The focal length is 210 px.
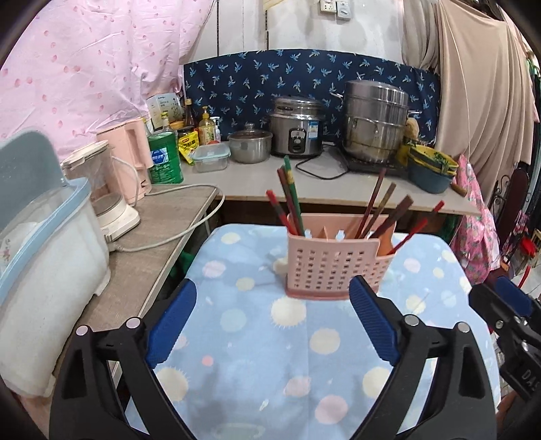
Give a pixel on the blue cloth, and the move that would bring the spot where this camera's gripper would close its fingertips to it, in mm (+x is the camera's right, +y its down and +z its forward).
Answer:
(250, 355), offset (-32, 177, 141)

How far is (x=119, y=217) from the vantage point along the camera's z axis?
0.43 m

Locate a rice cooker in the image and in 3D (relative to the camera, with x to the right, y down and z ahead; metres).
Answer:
(298,130), at (0.107, -0.352, 0.771)

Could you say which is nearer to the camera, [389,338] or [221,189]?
[389,338]

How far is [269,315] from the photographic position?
0.33m

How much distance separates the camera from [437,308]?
29.5 cm

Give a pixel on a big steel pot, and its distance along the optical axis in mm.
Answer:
(375, 125), 629 mm

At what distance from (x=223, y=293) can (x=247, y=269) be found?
76mm

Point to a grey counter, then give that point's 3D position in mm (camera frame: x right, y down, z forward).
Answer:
(271, 179), at (-1, -134, 698)

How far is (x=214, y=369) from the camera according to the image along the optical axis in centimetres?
24.9

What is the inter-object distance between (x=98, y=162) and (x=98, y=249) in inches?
9.84

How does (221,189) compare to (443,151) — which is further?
(443,151)

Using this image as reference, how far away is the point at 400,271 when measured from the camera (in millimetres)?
392

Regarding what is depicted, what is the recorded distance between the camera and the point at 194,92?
95.6 cm

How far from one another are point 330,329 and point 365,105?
72.2 centimetres

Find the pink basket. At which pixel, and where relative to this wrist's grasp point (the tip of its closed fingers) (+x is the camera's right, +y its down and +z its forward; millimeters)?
(333,267), offset (98, 41, 180)

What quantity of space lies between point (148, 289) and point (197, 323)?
0.10 metres

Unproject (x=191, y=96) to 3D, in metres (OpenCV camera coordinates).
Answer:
(-0.450, -0.699, 0.970)

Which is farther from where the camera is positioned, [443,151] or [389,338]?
[443,151]

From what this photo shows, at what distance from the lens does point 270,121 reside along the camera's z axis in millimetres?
822

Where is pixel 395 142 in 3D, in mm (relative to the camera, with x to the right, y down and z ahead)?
(489, -302, 673)

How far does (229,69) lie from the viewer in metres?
0.87

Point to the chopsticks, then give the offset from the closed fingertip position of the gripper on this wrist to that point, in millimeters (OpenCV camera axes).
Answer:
[289, 200], offset (27, -63, 170)
